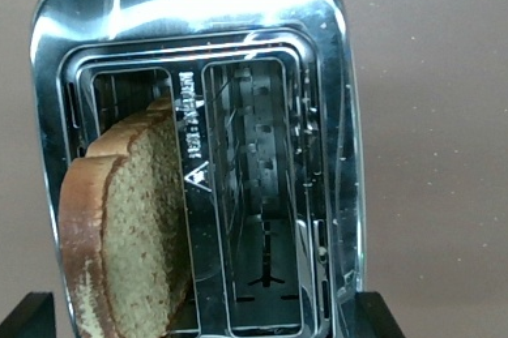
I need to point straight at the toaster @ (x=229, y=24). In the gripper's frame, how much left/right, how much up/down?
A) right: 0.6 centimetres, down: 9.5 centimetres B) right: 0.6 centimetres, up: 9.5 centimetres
B
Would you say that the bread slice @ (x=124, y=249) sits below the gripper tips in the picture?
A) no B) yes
A
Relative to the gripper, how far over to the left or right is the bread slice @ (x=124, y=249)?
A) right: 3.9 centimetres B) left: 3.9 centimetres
B
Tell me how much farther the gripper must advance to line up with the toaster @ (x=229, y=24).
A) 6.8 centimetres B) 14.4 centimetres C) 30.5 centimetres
A
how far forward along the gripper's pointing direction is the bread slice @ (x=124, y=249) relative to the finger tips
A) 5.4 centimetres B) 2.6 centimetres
A
